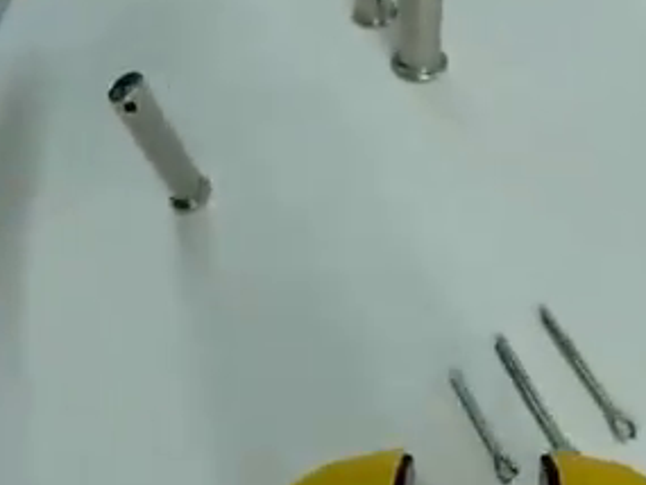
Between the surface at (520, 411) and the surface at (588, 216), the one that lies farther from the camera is the surface at (588, 216).
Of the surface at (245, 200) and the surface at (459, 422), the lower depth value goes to the surface at (459, 422).
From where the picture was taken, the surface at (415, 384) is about 5.6 inches away.
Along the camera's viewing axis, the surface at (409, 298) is 6.2 inches out.
